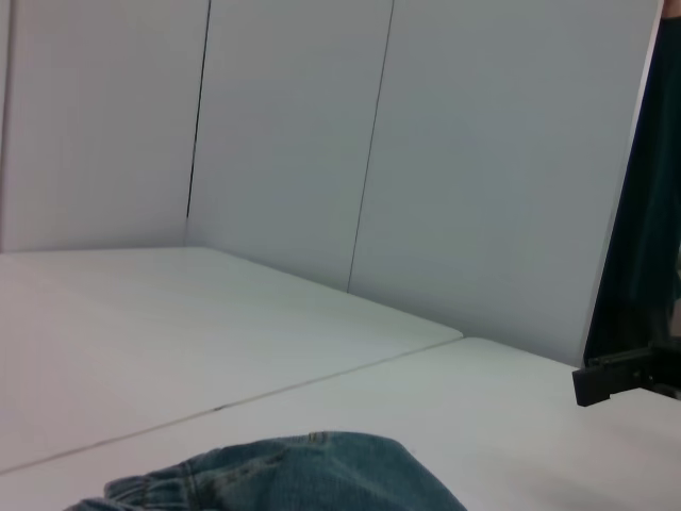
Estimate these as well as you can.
Seen from the camera, pixel (487, 325) lies at a depth of 92.0 centimeters.
From the viewpoint of this photo, pixel (86, 60) is 101.8 centimeters away.
Looking through the camera, pixel (339, 208) is about 108.2 centimeters away.
Seen from the camera, pixel (254, 126) lies at a depth of 117.9 centimeters.
The depth of pixel (391, 72) is 102.4 centimeters.
In this image, the depth of pixel (301, 71) is roughly 112.0 centimeters.
From the lens, pixel (411, 220) is about 100.1 centimeters away.
